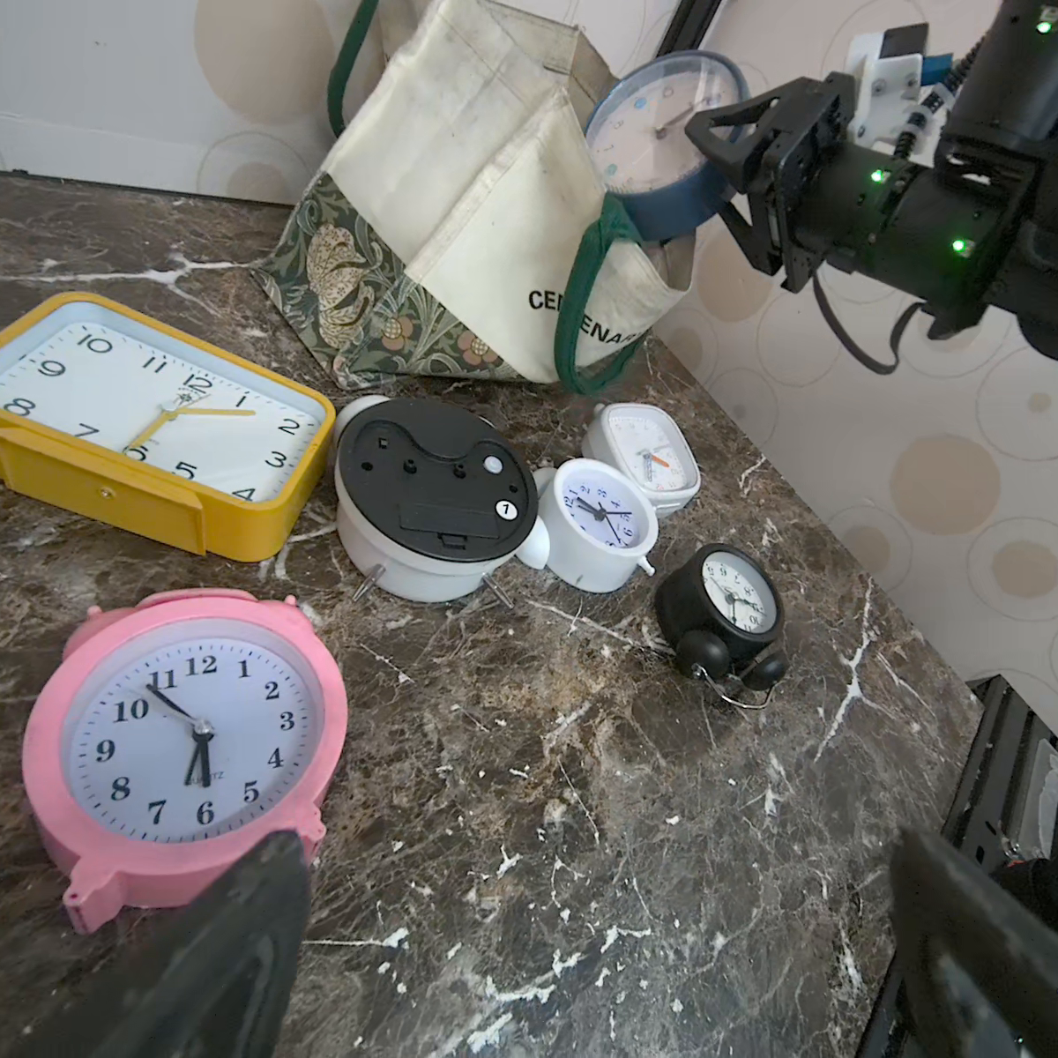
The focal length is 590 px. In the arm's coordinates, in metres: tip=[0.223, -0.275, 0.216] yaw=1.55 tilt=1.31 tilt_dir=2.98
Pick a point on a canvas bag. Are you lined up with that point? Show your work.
Canvas bag: at (494, 183)
Where the gripper would land if it went straight down: (347, 1046)
Error right in the picture ≈ -0.053 m (as if seen from straight overhead; perspective puts the point's pixel right of the landing spot)
Error up in the picture ≈ 0.384 m
Picture right, in the arm's axes = (cos(yaw), sin(yaw)) = (cos(1.55), sin(1.55)) = (0.021, 1.000)
Picture up, in the arm's axes = (-sin(yaw), cos(yaw)) = (-1.000, 0.021)
Move = error right · picture right + error up · picture up = -0.053 · (0.021, 1.000) + 0.384 · (-1.000, 0.021) = (-0.385, -0.045) m
New position = tip + move = (0.223, -0.275) + (-0.385, -0.045) = (-0.162, -0.320) m
Length of the move = √((-0.385)² + (-0.045)²) = 0.388 m
Lined up (within 0.02 m)? 0.388 ≥ 0.02, so no
